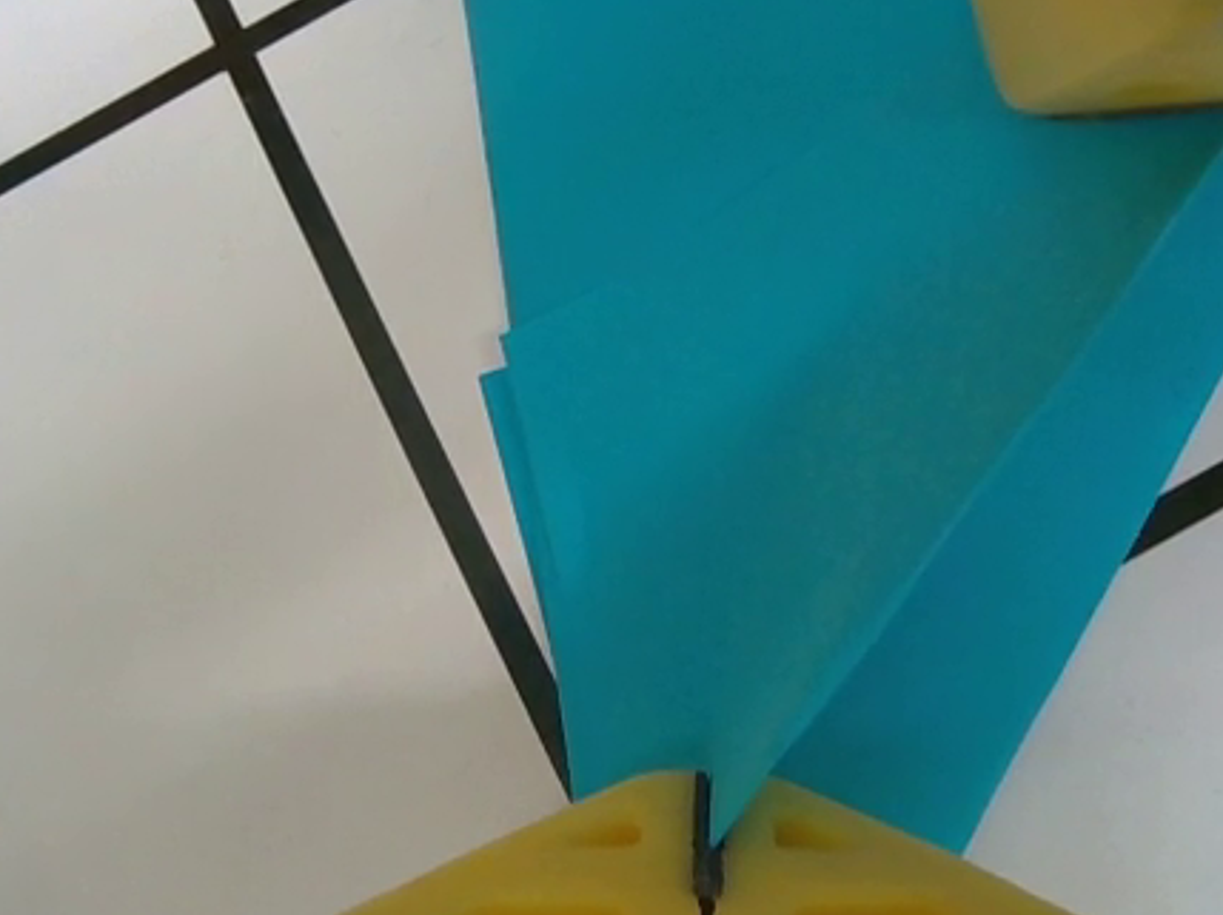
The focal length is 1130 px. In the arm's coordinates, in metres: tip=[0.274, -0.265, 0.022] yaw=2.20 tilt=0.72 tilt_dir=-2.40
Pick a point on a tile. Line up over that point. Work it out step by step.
Tile: pixel (124, 585)
Where the gripper would land: (724, 817)
Offset right in the picture ≈ -0.066 m
Offset up in the picture ≈ 0.023 m
Picture right, in the arm's axes = (cos(yaw), sin(yaw)) = (cos(2.20), sin(2.20)) = (-0.589, 0.808)
Picture up, in the arm's axes = (-sin(yaw), cos(yaw)) = (-0.808, -0.589)
Move = offset right × picture right + offset up × picture up = -0.066 × (-0.589, 0.808) + 0.023 × (-0.808, -0.589) = (0.020, -0.067) m
Target = tip + move = (0.274, -0.265) + (0.020, -0.067) = (0.294, -0.332) m
Length of the move = √(0.020² + (-0.067)²) = 0.070 m
Already lined up (within 0.02 m)? 0.070 ≥ 0.02, so no
